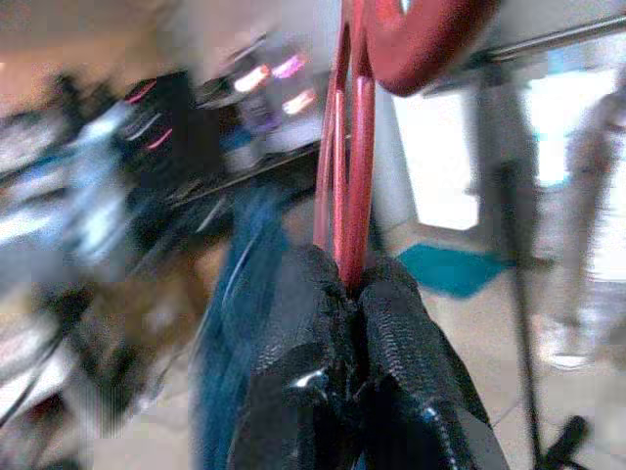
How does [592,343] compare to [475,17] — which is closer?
[475,17]

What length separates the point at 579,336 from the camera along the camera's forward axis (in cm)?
54.0

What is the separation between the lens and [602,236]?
1.468 ft

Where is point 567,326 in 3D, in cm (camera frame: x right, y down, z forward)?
(36.2, 13.5, 56.5)

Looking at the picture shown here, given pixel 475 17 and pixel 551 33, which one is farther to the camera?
pixel 551 33

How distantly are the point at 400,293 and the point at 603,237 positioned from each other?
485mm

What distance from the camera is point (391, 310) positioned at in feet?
0.224

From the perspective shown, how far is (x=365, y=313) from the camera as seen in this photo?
71mm

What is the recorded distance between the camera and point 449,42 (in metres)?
0.051

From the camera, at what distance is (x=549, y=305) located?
62.3cm

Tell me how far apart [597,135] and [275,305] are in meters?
0.600

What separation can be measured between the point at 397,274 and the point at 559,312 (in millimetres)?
623

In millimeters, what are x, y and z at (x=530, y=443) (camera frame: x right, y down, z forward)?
(438, 427, 801)

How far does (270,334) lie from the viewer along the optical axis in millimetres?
66

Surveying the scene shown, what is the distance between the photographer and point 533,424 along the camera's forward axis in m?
0.780

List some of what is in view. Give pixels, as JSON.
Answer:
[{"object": "red hanger", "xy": [353, 147]}]
